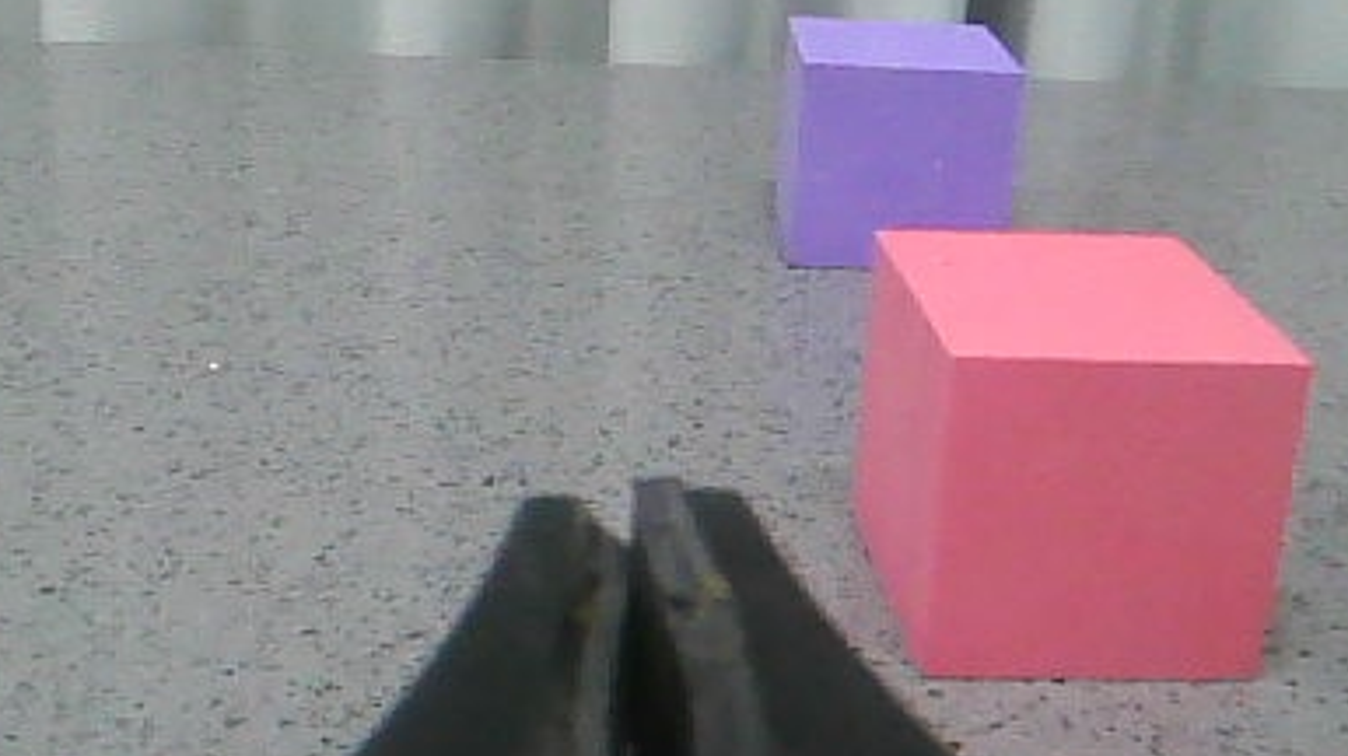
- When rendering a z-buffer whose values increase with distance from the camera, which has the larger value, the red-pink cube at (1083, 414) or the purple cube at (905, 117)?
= the purple cube
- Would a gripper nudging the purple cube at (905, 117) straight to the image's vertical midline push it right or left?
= left
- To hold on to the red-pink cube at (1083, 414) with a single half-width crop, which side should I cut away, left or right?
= left
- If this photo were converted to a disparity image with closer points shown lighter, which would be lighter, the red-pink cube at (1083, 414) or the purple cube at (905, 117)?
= the red-pink cube
